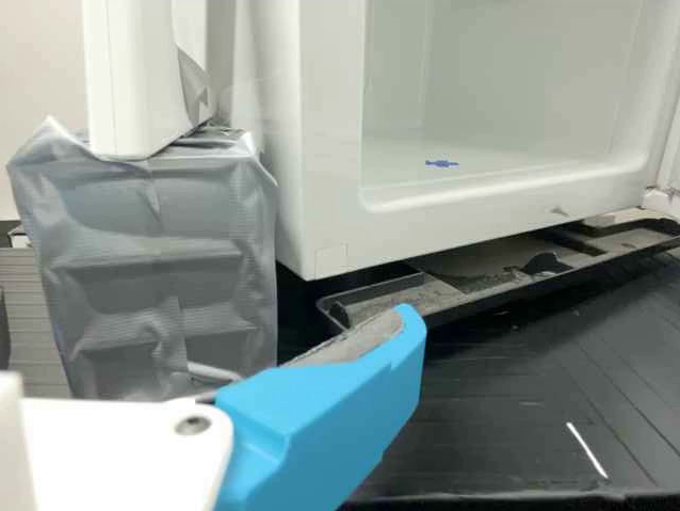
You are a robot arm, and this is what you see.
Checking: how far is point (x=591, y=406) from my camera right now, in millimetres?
about 206 millimetres
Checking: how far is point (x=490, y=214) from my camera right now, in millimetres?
about 290 millimetres
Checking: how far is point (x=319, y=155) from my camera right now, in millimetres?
about 216 millimetres
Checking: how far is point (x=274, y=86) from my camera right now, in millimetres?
about 218 millimetres
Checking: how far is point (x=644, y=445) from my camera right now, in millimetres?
about 184 millimetres
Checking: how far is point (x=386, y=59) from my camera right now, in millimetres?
about 515 millimetres
